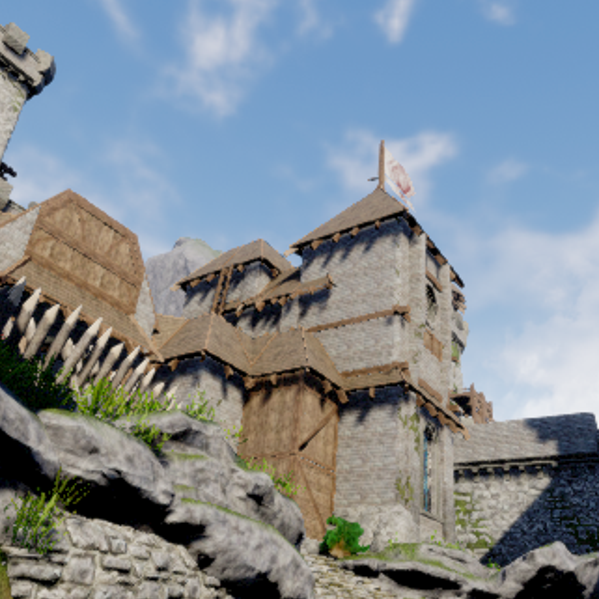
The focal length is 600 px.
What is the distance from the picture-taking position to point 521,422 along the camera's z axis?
37.8 m

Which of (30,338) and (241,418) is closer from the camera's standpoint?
(30,338)

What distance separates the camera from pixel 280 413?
24594 mm

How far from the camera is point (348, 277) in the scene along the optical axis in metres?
30.4

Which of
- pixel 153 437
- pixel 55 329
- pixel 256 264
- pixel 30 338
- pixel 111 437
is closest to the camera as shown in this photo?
pixel 111 437

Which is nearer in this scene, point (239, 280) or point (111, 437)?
point (111, 437)

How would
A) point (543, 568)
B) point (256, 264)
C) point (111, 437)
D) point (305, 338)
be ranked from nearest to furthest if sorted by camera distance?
point (111, 437), point (543, 568), point (305, 338), point (256, 264)

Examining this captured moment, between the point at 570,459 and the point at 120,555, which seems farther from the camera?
the point at 570,459

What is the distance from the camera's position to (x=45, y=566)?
8.18 meters

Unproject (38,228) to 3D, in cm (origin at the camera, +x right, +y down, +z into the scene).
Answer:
(-842, -220, 1969)

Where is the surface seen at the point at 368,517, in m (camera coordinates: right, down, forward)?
(2.75, 8.70, 23.00)

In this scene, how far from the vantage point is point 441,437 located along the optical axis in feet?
92.2

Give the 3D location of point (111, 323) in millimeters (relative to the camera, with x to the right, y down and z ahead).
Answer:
(-6347, 906, 20314)

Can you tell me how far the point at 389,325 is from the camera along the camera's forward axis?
27.5m

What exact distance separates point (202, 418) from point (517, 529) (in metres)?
29.6

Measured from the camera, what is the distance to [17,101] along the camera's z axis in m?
44.1

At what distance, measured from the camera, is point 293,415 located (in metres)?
24.1

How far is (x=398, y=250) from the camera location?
29295mm

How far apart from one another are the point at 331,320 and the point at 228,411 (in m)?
7.46

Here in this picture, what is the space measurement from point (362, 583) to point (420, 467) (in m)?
6.87

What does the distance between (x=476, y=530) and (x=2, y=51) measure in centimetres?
4570

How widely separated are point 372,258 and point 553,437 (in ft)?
56.8

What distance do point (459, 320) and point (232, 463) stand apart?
63.8 m
